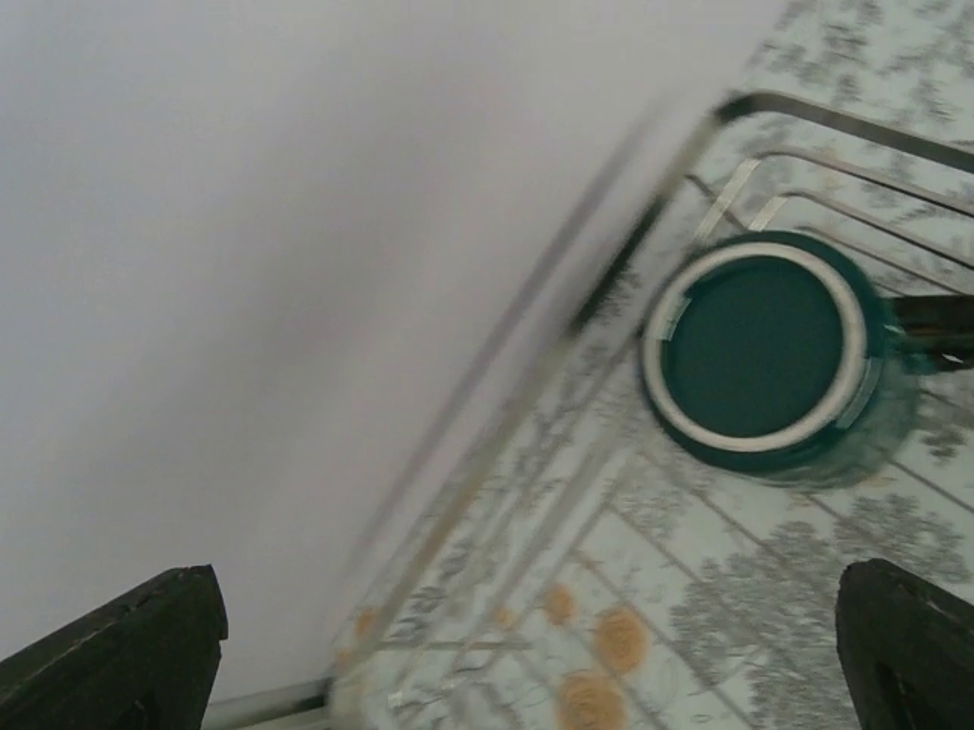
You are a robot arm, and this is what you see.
Can you tell me the distance from the gripper's fingers to the green mug? Answer: 14.4 cm
How far off is the dark handle from whoever took this picture? Answer: 20.7 cm
How far to the left or right of where the gripper is pointing is the dark handle? Answer: right: 14.1 cm
